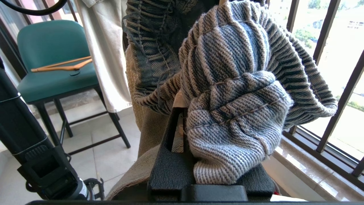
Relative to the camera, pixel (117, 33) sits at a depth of 82.4 centimetres.
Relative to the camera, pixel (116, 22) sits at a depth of 80.8 centimetres.
